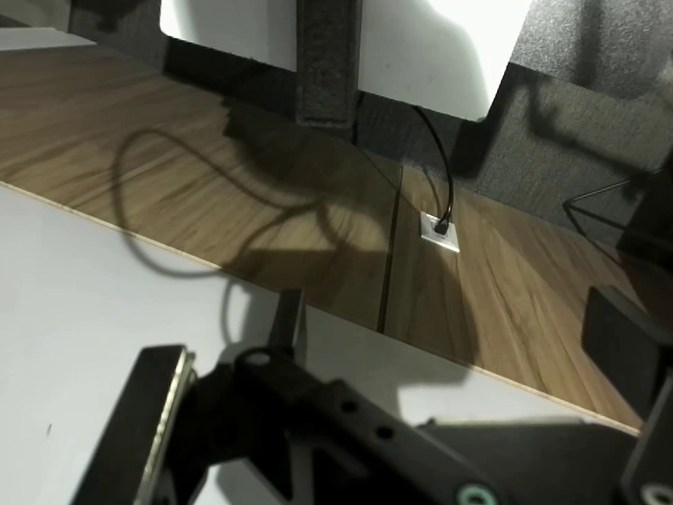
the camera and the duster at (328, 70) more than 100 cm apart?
nope
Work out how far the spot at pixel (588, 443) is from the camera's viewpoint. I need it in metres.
0.090 m
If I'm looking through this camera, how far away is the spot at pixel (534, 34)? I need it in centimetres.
47.2 cm
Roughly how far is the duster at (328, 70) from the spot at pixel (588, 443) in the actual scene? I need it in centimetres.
37.5 cm
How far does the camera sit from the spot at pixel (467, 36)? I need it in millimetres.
416 mm
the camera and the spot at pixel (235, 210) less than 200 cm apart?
yep
